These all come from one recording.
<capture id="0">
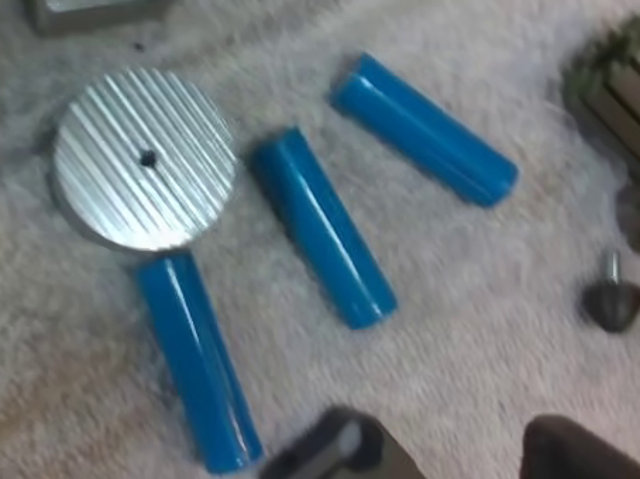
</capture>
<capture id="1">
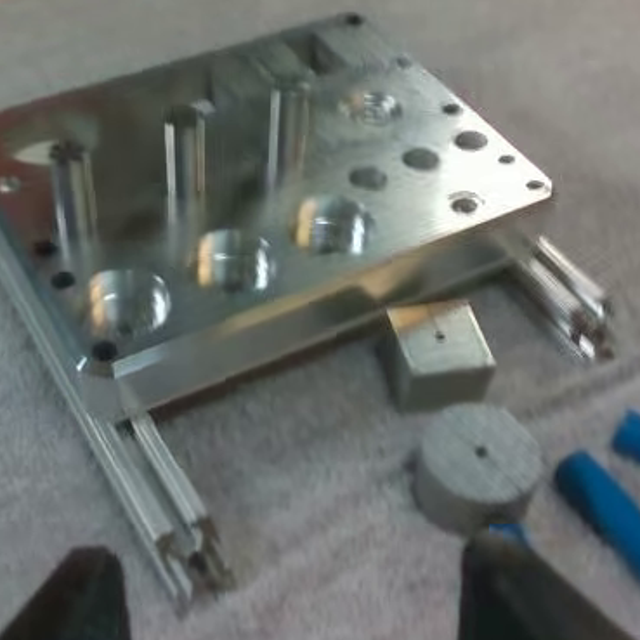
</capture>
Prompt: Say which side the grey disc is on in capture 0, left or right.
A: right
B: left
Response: B

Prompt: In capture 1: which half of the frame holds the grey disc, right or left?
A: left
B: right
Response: B

